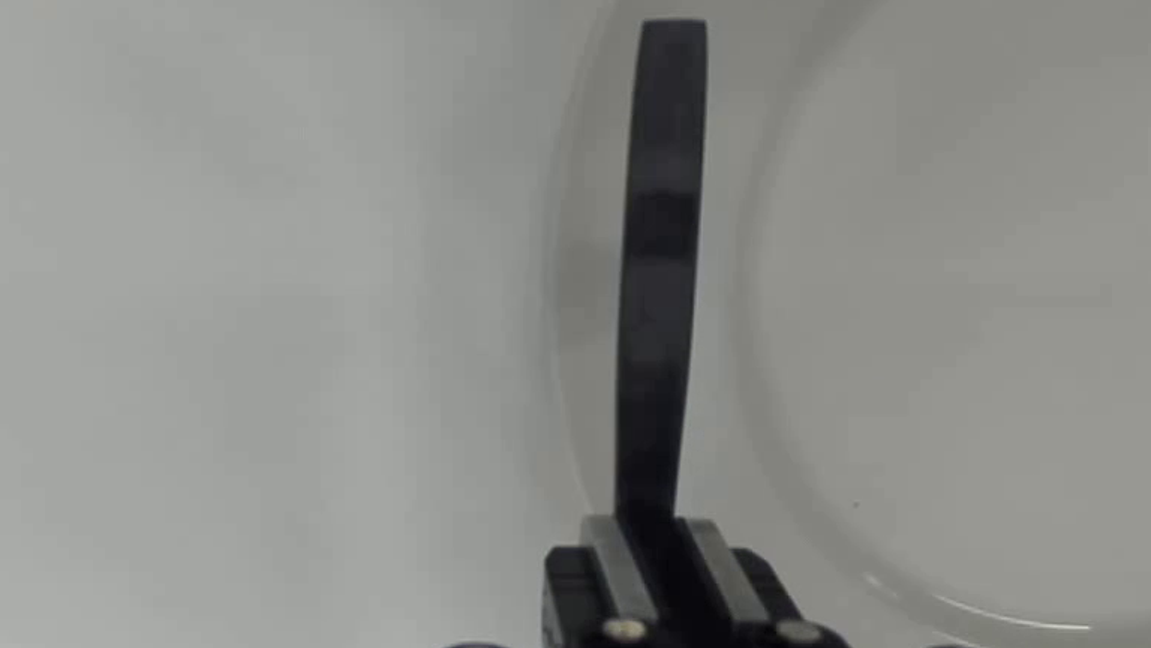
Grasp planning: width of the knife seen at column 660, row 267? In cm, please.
1.2 cm
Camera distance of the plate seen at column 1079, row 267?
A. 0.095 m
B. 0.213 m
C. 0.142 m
B.
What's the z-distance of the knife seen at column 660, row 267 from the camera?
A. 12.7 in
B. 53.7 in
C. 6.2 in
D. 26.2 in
C.
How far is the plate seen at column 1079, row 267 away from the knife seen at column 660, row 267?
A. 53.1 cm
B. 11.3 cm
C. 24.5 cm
B.
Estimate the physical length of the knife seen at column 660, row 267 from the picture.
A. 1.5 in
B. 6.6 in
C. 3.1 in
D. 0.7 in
C.
